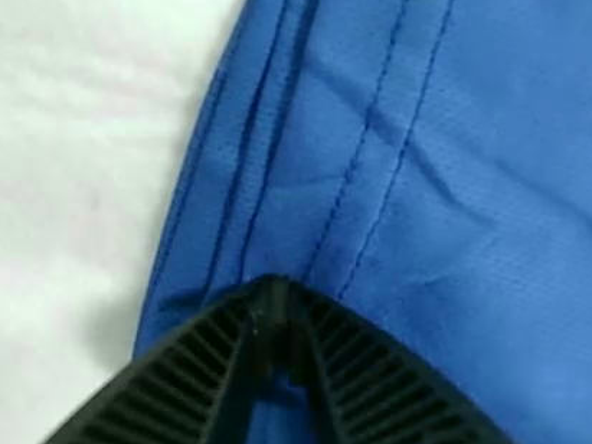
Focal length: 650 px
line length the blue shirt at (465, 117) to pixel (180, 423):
7 cm
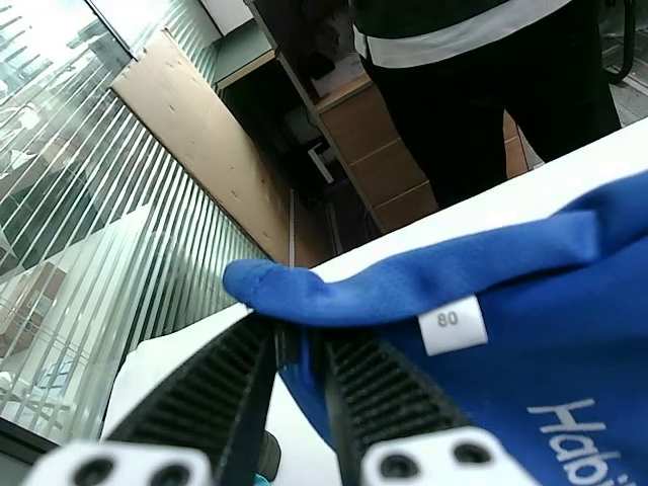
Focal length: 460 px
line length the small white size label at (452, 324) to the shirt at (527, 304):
2 cm
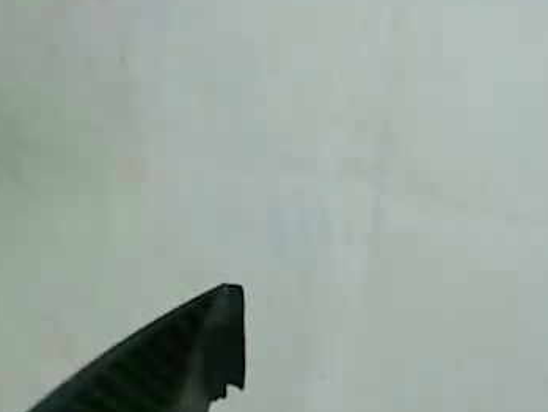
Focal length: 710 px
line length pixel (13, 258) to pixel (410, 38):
19 cm
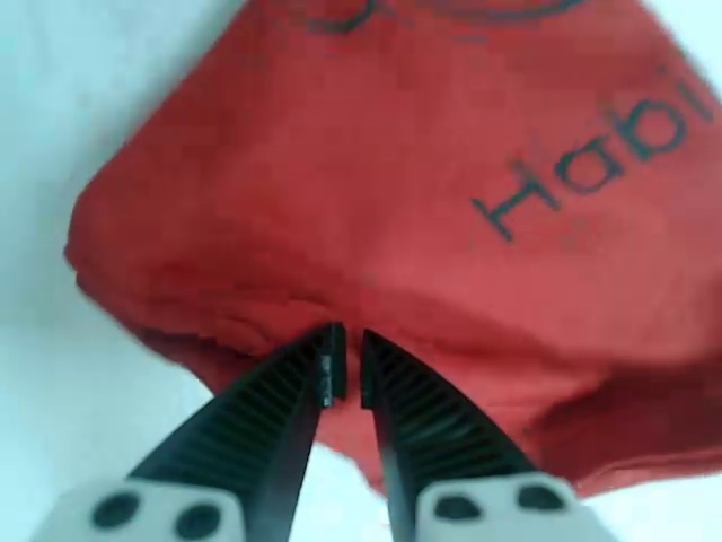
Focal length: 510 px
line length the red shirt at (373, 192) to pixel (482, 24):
5 cm
